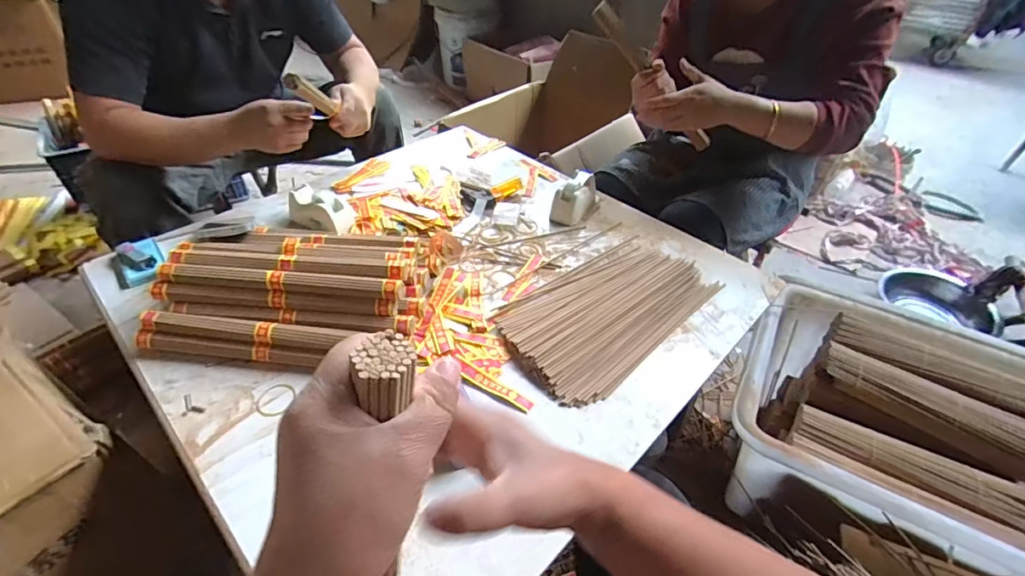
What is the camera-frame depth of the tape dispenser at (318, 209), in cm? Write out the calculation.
Edges: (288, 201), (355, 219)
Real size across the line of sight ≈ 12.1 cm
Size in pixels = √((355 − 288)² + (219 − 201)²) = 69 px
Focal length ≈ 480 px
Distance = focal length × real size / size in pixels = 480 × 12.1 / 69 = 84.2 cm
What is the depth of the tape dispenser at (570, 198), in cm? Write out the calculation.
Edges: (578, 171), (578, 224)
Real size across the line of sight ≈ 9.8 cm
Size in pixels = 224 − 171 = 53 px
Distance = focal length × real size / size in pixels = 480 × 9.8 / 53 = 88.8 cm
